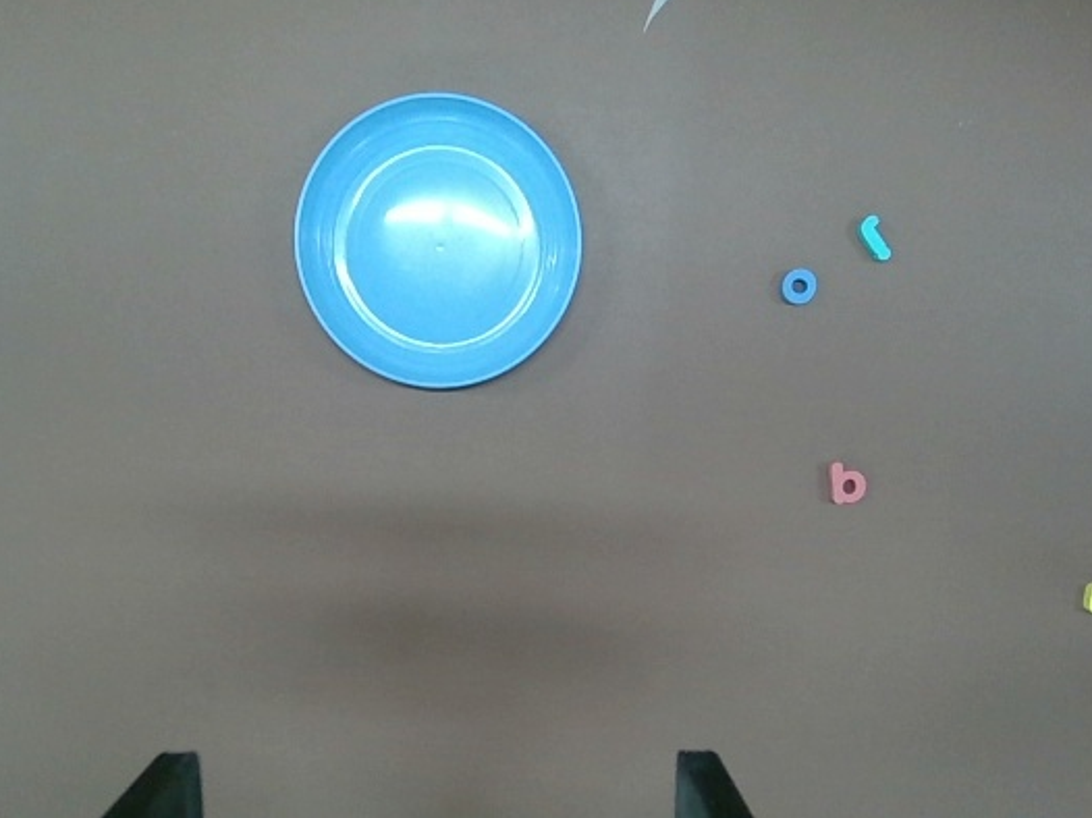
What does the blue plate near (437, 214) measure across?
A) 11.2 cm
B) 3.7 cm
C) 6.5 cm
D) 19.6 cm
D) 19.6 cm

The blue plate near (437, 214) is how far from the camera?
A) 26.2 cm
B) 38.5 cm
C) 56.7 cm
C) 56.7 cm

